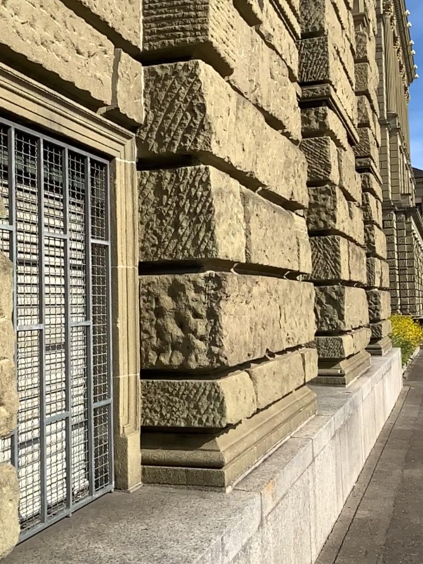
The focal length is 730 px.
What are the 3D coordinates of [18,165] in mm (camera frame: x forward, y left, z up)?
(2772, 740, 447)

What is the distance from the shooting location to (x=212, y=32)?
3655 mm

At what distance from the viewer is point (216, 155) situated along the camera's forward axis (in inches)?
141

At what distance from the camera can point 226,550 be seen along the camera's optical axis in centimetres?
270

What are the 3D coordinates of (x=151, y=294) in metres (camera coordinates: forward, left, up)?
(3.38, 0.28, -0.06)

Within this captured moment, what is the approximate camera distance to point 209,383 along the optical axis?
11.0ft

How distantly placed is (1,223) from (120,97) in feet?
2.93

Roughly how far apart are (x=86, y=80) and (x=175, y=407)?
1511mm

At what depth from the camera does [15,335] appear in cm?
283

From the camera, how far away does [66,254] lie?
3194 mm

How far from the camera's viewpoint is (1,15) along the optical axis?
7.58ft

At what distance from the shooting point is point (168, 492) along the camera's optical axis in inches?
126

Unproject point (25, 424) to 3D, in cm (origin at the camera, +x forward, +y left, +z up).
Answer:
(271, 69, -52)

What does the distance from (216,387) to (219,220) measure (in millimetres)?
797

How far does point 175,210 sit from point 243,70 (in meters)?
1.16

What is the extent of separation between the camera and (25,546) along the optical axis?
254 cm
